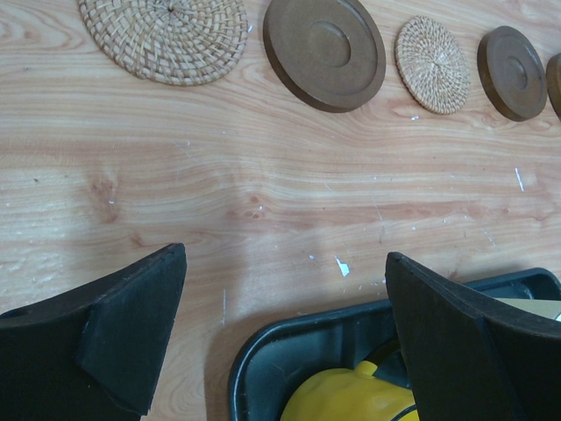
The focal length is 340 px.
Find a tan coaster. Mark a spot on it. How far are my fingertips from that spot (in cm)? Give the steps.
Where the fingertips would meet: pixel (284, 256), depth ≈ 14.9 cm
Tan coaster: pixel (184, 43), depth ≈ 22.4 cm
Forward = object depth − fingertip depth = 22.4 − 14.9 = 7.5 cm
Right of the fingertips ≈ -6.6 cm
Down from the fingertips ≈ -13.1 cm
Distance = √(forward² + right² + down²) = √(7.5² + (-6.6)² + (-13.1)²) = 16.5 cm
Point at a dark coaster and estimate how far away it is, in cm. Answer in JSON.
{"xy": [324, 46], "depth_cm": 27.3}
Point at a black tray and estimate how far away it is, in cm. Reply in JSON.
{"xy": [285, 353], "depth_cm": 22.6}
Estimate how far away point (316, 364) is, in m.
0.23
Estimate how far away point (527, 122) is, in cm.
39.3
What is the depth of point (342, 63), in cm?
27.7
